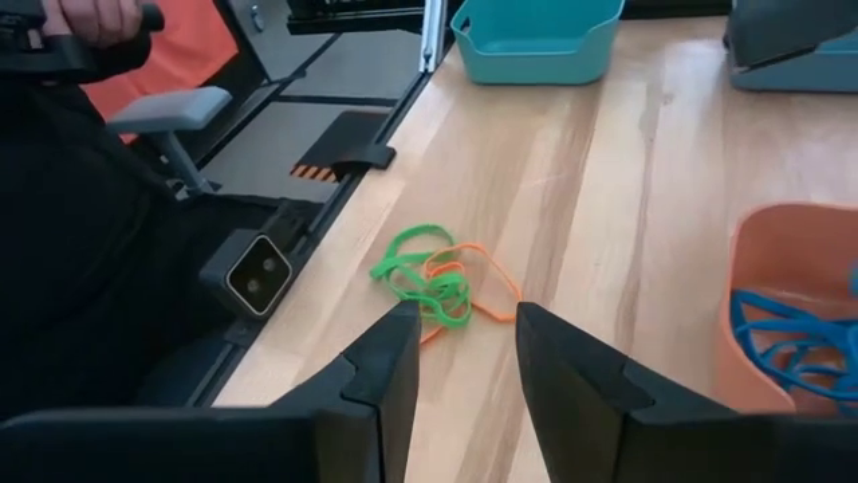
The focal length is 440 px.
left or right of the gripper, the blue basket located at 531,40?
right

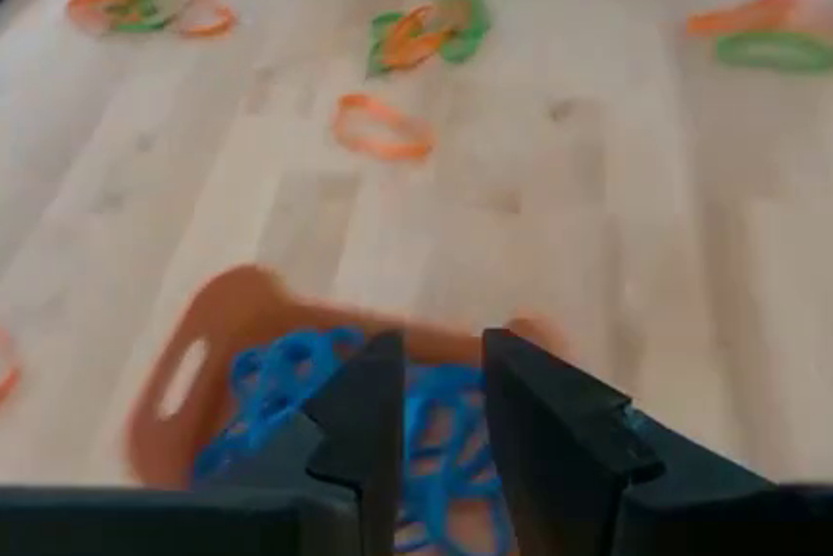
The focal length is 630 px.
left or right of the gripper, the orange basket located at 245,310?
left

